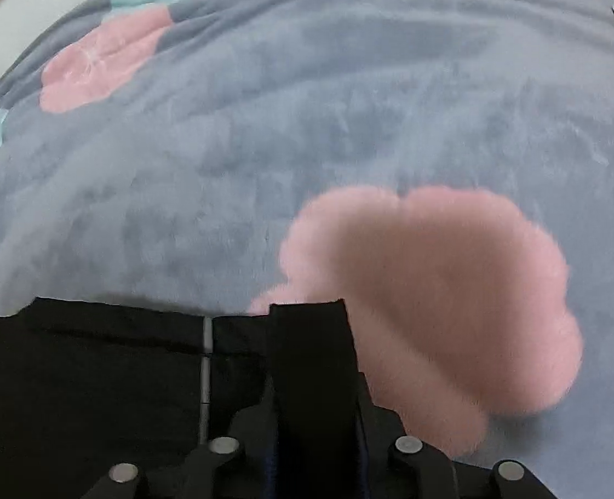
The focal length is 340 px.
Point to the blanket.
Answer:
(376,124)

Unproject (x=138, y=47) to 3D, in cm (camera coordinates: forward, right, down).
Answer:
(26.1, -16.5, -20.6)

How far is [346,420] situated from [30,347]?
192mm

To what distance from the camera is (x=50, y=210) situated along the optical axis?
20.7 cm

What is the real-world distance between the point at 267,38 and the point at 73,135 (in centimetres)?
18.6

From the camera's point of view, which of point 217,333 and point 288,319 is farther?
point 217,333

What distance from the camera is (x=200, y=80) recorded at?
219 millimetres

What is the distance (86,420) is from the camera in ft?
0.423

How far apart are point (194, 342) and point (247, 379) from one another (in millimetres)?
30

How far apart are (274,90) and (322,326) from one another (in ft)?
0.538

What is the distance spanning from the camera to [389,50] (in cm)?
19.3

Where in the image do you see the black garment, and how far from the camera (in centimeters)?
(64, 381), 13.9 centimeters

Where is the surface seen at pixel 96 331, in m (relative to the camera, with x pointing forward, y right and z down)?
(0.149, -0.111, 0.039)

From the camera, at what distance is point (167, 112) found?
0.214 meters

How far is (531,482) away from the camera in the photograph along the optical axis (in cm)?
4.9

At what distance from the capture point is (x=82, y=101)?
0.847ft

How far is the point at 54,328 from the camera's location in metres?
0.152

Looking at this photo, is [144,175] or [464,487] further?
[144,175]

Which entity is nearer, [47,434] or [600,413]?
[600,413]
